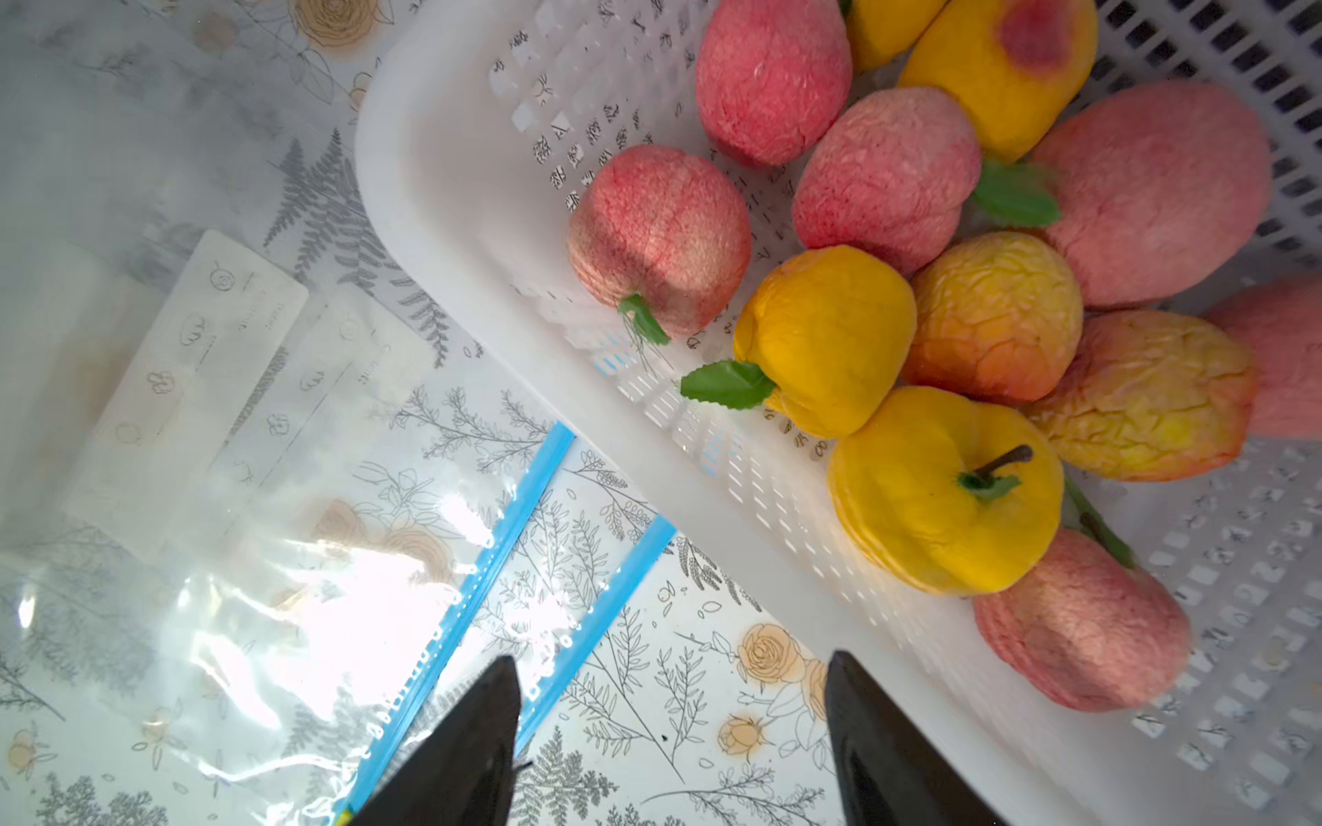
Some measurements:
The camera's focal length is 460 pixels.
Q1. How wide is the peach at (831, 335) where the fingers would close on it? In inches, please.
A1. Roughly 2.2 in

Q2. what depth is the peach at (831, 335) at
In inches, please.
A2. Roughly 5.9 in

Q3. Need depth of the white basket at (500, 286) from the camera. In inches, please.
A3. Roughly 4.8 in

